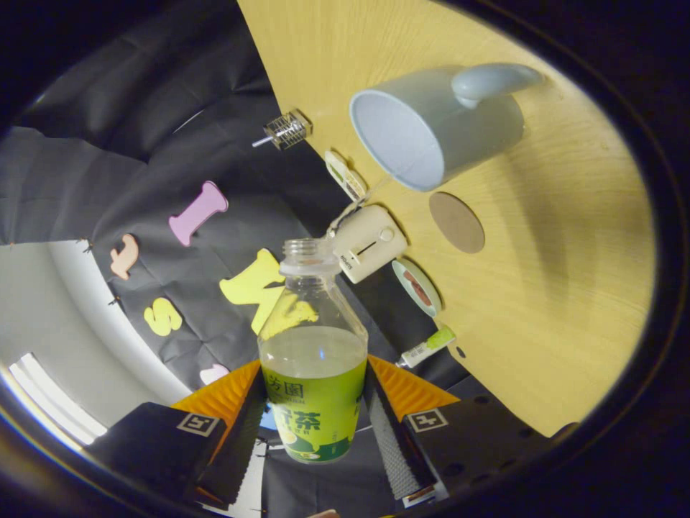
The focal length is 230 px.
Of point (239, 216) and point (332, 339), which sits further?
point (239, 216)

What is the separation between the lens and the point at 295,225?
0.775m

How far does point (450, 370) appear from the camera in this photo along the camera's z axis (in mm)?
873

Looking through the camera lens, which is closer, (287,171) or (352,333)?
(352,333)

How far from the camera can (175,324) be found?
29.44 inches

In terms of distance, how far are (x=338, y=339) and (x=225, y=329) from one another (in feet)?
2.884

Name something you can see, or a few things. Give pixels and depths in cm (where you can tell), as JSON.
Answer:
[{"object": "small green-capped tube", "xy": [428, 347], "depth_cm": 60.0}, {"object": "wooden table", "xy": [567, 287]}, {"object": "pale grey cup", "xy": [435, 125], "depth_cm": 7.1}, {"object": "clear plastic bottle", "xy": [313, 345]}, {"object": "rod", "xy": [285, 131], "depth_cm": 47.0}, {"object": "round brown coaster", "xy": [456, 222]}]

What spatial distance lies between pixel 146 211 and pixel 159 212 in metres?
0.091

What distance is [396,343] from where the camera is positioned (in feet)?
2.858

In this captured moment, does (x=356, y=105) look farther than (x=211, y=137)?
No

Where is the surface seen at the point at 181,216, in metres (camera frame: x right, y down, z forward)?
(-0.644, -0.204, 0.741)

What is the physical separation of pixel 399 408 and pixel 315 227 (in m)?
0.743

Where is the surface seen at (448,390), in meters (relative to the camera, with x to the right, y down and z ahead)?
(0.504, 0.675, 0.813)

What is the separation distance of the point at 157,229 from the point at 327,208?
0.709m

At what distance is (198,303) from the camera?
0.757 metres

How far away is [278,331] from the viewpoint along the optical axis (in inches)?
3.99

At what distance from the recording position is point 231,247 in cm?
76.9

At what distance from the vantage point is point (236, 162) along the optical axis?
0.721 m
